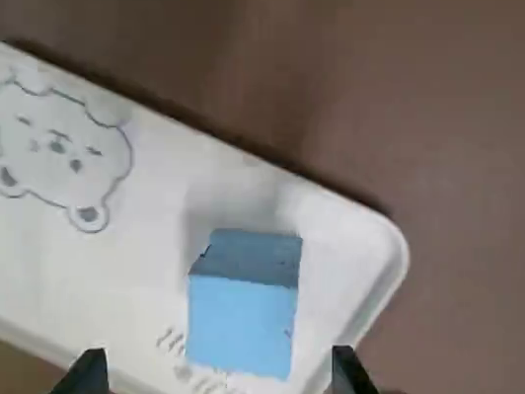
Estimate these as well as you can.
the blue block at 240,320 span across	5.9 cm.
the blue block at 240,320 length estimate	8.8 cm.
